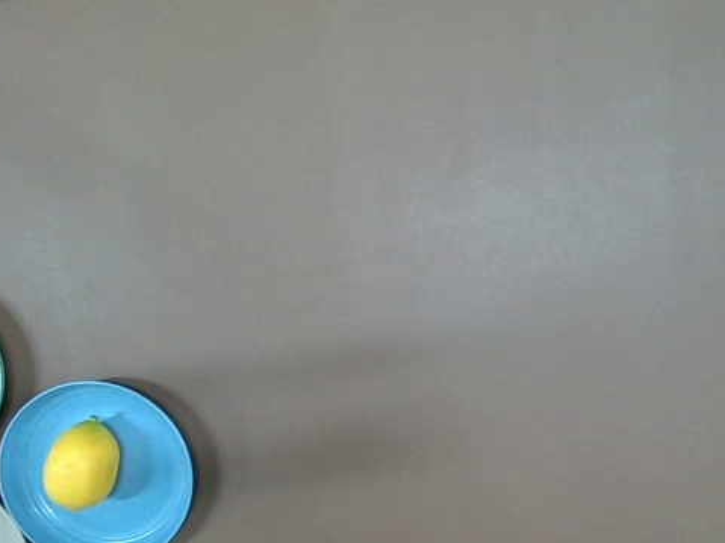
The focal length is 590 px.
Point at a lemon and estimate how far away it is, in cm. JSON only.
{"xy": [82, 456], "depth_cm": 55.5}
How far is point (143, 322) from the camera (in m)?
0.597
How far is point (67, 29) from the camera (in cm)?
56.3
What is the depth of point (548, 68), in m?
0.567
